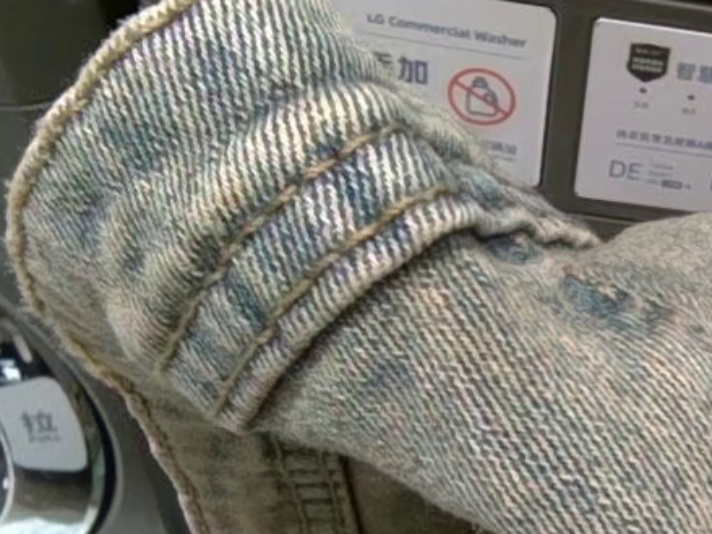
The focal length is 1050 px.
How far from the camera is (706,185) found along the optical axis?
523 mm

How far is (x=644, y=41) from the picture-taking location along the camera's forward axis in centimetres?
47.5

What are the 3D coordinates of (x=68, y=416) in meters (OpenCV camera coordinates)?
(-0.203, 0.109, 0.840)

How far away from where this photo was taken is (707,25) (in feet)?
1.51

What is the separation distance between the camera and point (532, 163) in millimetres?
542

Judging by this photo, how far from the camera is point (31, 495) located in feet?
2.98

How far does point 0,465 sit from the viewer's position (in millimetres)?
897

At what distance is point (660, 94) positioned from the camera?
1.616 ft

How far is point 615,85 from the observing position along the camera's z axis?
49.7 cm

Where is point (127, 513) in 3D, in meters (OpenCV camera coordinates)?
(-0.181, 0.202, 0.928)

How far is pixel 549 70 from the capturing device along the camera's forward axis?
502 millimetres
